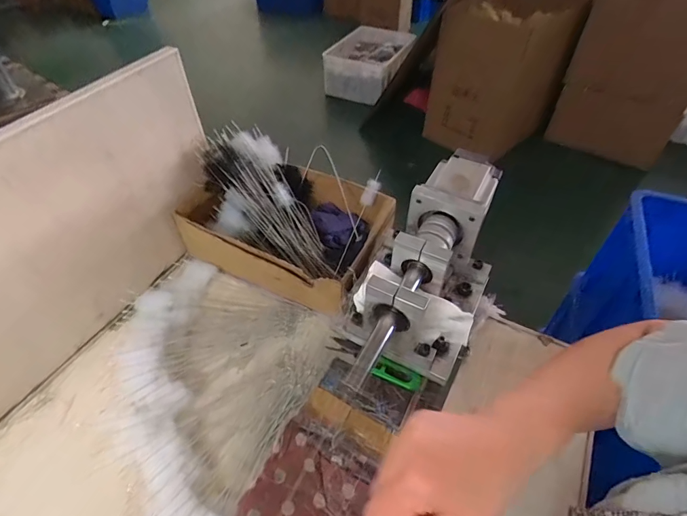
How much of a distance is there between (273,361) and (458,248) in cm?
27.8

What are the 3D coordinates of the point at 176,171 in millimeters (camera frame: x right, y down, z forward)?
(-240, -124, 567)

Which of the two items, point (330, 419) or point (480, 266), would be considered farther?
point (480, 266)

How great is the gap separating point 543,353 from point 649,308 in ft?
1.336

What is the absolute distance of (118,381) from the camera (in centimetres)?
45.8

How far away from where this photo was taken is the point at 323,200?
65.9 cm

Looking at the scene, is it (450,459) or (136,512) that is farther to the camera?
(136,512)

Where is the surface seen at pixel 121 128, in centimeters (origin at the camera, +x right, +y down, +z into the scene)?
(-26.9, -15.7, 47.9)

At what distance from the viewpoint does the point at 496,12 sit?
2011mm

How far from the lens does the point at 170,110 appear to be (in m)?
0.529

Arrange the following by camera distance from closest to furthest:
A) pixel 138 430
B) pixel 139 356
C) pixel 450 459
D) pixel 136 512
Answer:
pixel 450 459
pixel 136 512
pixel 138 430
pixel 139 356

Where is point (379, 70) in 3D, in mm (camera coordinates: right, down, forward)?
(245, -1262, 2666)

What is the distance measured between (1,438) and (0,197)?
0.280 meters

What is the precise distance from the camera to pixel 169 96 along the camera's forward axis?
52.1 cm

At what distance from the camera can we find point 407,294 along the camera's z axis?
37.4 centimetres

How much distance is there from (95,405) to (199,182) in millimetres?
328

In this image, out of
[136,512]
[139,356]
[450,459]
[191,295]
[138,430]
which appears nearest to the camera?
[450,459]

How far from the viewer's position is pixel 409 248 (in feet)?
1.377

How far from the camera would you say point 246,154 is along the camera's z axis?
60.3 cm

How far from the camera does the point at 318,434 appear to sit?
0.401 metres

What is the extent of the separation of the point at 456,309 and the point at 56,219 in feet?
1.500

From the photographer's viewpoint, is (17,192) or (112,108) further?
(112,108)

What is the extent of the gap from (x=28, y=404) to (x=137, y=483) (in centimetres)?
20.0
